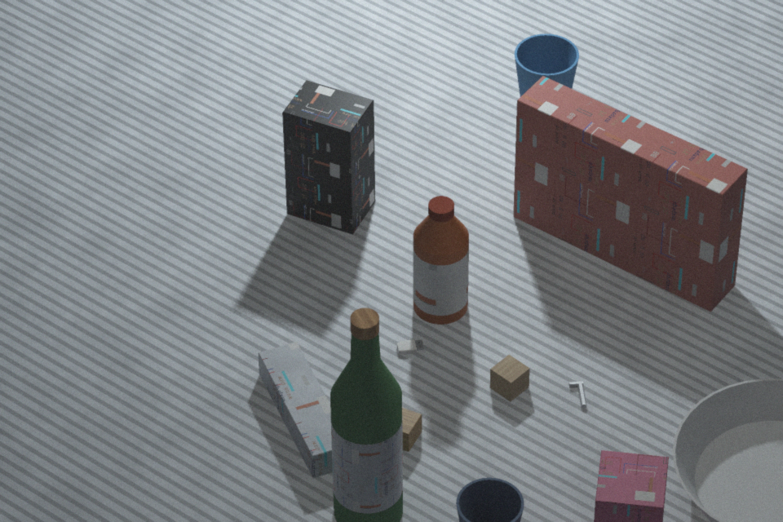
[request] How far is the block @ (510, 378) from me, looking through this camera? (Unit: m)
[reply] 3.19 m
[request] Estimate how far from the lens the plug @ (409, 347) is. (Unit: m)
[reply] 3.27 m
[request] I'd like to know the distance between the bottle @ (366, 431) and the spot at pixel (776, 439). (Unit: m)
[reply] 0.51 m
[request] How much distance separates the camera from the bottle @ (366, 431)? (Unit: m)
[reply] 2.95 m
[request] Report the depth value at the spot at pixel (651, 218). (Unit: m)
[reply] 3.28 m
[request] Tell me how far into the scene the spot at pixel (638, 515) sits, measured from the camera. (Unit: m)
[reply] 2.83 m
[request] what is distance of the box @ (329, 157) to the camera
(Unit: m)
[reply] 3.34 m
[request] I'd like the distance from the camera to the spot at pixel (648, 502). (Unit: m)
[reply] 2.82 m
